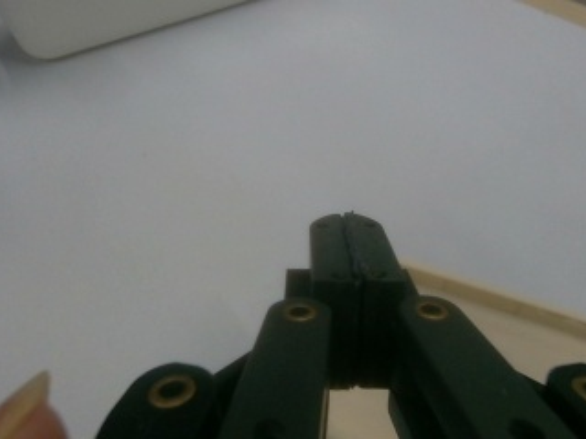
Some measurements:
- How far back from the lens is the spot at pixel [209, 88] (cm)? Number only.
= 27.9
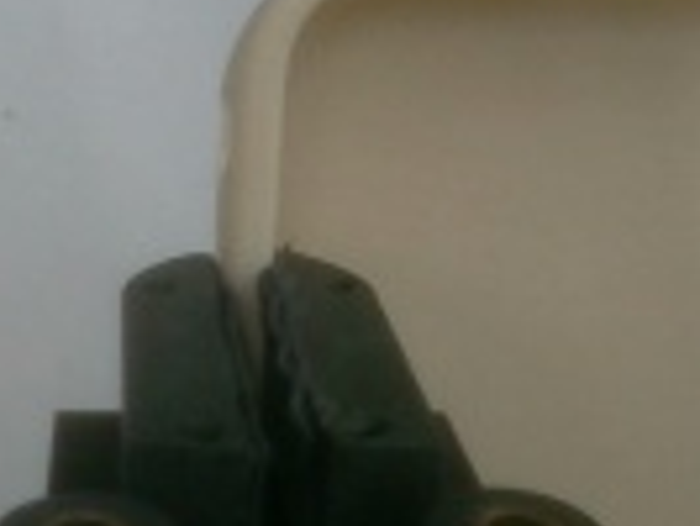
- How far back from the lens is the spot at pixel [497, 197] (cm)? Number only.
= 10.2
